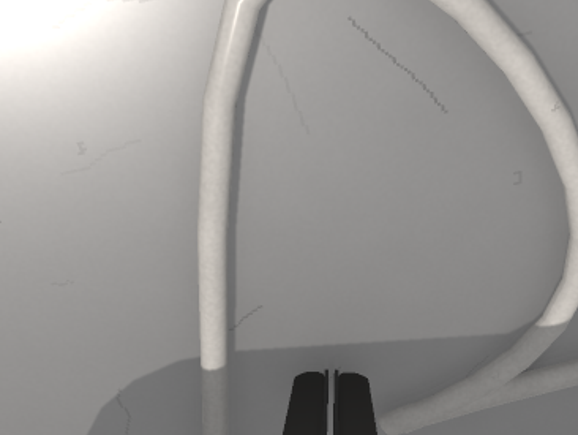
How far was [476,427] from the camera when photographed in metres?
0.125

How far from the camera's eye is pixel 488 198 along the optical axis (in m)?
0.098

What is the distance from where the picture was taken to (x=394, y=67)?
86 mm

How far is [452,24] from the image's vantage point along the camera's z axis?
83 mm

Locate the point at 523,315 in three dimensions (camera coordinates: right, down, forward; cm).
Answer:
(4.2, 1.8, 11.1)

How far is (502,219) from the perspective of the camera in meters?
0.100

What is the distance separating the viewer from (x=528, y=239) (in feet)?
0.335

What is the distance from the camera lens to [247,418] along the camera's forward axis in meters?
0.118

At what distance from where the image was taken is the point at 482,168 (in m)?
0.095

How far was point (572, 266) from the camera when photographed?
0.332 feet
